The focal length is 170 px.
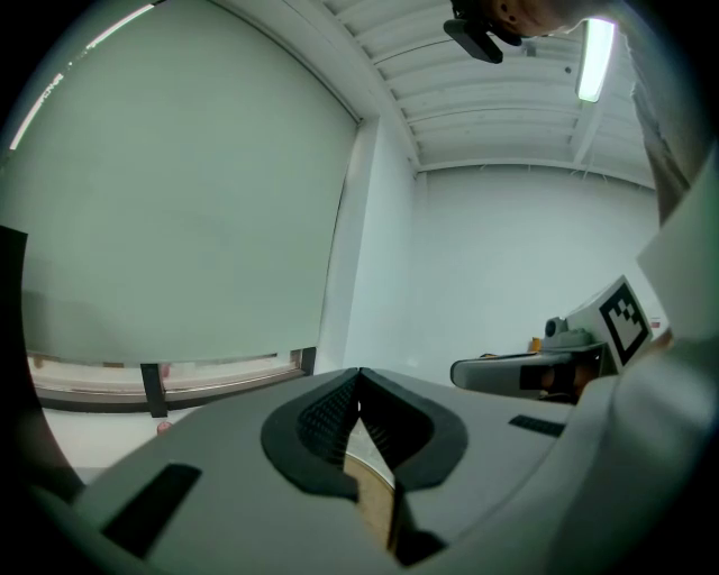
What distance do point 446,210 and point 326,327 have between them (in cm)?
175.0

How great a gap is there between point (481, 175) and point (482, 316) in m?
1.58

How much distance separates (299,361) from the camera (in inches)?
44.79

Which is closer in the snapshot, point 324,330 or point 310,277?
point 310,277

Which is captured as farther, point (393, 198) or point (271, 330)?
point (393, 198)

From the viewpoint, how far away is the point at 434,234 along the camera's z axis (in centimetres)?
173.9

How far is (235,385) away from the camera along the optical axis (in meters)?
0.72

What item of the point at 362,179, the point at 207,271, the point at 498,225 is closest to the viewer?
the point at 207,271

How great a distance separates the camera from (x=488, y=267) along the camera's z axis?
1435mm

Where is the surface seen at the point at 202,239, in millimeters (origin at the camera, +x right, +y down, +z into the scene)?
(-581, -178, 489)

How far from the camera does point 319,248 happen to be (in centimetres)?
99.3

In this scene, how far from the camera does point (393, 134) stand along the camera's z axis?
50.61 inches

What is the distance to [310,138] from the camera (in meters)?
0.81

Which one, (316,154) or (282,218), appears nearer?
(282,218)

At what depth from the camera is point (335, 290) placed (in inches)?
41.51

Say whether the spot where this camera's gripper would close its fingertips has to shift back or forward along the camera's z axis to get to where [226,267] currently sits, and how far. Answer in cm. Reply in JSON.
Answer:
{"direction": "forward", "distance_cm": 46.9}

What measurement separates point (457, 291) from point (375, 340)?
3.233 ft

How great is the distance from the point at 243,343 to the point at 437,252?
182.7 cm

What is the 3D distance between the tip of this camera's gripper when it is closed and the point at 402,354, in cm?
184.9

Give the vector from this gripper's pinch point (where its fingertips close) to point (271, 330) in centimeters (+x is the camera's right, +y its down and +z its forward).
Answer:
(-44.0, 16.0, 66.1)

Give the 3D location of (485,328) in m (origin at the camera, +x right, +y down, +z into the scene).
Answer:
(1.216, 0.394, 1.388)

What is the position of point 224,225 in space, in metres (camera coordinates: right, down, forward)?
(-0.534, -0.248, 0.547)

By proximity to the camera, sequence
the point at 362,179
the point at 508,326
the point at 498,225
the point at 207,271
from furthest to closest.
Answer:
the point at 498,225
the point at 508,326
the point at 362,179
the point at 207,271

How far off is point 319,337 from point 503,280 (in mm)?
1717

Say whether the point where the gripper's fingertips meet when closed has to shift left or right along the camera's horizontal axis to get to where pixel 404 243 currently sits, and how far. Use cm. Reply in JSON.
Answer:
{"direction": "right", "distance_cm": 44.5}

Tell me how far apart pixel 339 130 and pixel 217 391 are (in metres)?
1.82

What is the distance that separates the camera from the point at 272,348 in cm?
77.8
